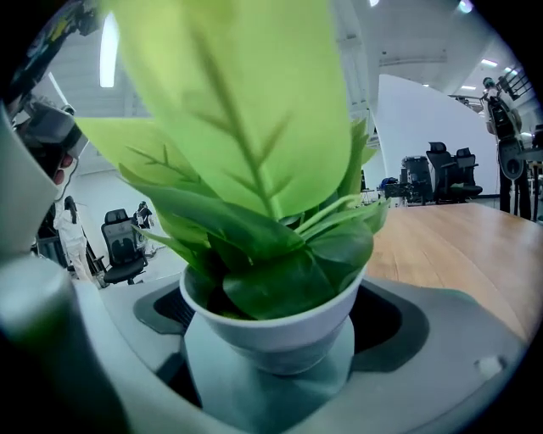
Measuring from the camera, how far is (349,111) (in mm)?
2400

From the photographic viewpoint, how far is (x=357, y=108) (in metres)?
2.266
